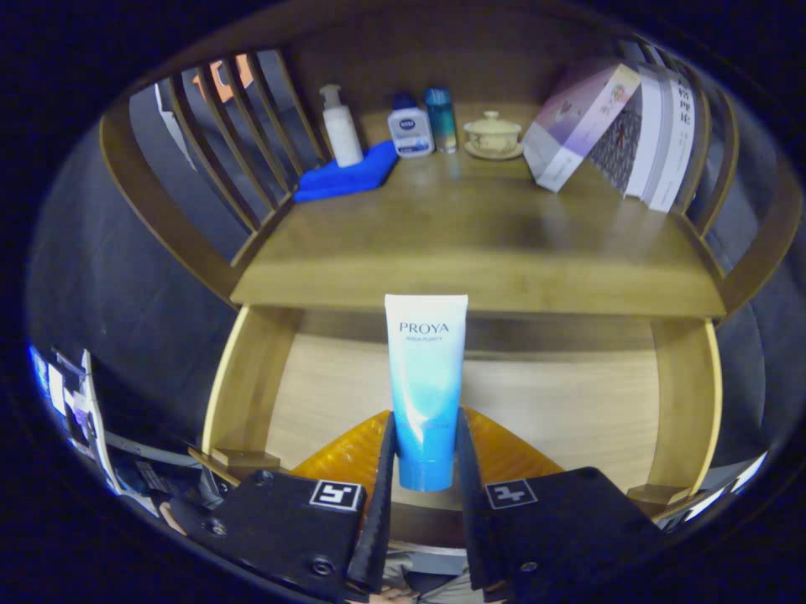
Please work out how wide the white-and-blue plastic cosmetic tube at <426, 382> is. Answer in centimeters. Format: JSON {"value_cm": 3.3}
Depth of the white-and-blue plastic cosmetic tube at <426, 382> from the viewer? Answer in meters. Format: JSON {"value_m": 0.121}
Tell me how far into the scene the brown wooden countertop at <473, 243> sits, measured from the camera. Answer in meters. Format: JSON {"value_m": 0.231}
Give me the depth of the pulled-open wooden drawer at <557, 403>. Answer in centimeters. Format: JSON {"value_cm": 24.7}
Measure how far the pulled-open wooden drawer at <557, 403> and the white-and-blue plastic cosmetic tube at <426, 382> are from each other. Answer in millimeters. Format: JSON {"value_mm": 202}
